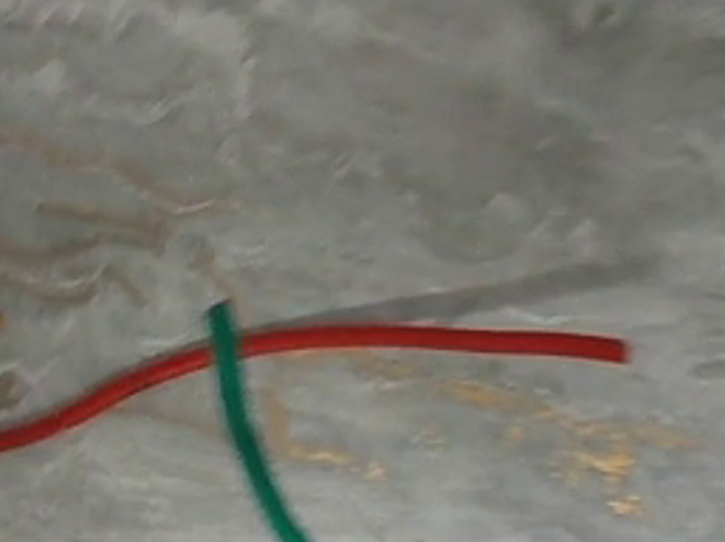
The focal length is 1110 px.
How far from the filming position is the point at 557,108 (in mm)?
154

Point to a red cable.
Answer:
[424, 340]

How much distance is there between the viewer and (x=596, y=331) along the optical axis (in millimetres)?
157

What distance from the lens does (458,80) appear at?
15.7 cm

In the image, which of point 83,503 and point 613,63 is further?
point 83,503

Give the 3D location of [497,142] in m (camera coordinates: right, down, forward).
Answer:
(0.020, -0.018, 0.157)

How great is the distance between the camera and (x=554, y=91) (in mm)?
154

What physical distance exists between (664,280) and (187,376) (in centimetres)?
7.4

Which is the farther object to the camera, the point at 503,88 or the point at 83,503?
the point at 83,503

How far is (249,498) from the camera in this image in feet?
0.570

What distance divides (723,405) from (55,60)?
0.113 m

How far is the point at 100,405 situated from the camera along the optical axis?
0.576ft

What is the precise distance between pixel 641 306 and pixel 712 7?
0.043 m

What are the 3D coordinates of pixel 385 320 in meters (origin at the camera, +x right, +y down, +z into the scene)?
(0.004, 0.007, 0.165)

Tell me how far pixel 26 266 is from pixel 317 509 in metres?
0.060

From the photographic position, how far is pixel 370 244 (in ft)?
0.536

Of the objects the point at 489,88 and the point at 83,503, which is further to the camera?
the point at 83,503

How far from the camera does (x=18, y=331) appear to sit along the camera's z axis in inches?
7.09
